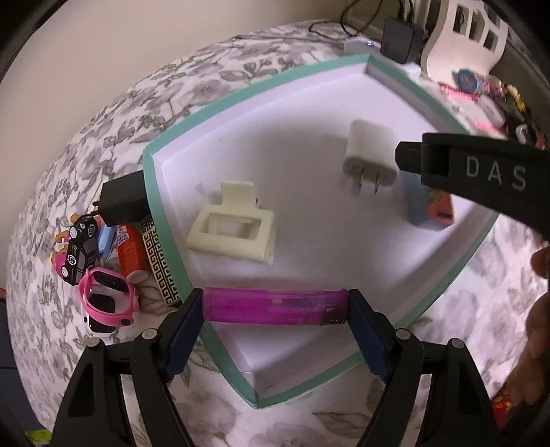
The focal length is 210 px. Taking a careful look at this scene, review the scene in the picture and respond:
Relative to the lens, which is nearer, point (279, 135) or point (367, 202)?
point (367, 202)

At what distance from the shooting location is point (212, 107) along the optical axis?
16.5cm

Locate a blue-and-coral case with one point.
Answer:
[426, 206]

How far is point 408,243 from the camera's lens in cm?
13.2

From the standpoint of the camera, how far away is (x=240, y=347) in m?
0.13

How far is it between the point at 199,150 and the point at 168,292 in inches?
5.15

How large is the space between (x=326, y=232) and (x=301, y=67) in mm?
173

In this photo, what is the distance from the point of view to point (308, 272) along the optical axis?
136 millimetres

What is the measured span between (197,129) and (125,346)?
18.7 centimetres

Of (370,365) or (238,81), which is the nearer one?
(370,365)

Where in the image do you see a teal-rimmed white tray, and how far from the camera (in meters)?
(165, 220), 0.143 meters

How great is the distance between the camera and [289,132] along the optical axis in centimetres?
17.2

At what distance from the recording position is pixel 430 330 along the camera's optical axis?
112mm

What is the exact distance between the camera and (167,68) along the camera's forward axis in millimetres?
269

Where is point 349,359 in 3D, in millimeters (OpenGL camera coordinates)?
(43, -70, -101)

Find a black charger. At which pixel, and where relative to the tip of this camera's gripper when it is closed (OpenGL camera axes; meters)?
(124, 199), offset (-0.121, 0.064, -0.007)

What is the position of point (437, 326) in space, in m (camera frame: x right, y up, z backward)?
(0.122, -0.067, -0.111)

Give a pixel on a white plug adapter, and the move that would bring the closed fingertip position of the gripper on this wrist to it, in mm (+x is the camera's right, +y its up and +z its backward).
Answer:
[370, 155], offset (65, 90, 5)

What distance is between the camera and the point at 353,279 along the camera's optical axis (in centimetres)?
13.1

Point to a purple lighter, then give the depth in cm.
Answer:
(275, 306), 10.5 cm

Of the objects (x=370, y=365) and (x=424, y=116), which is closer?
(x=370, y=365)

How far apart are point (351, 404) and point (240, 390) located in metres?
0.08
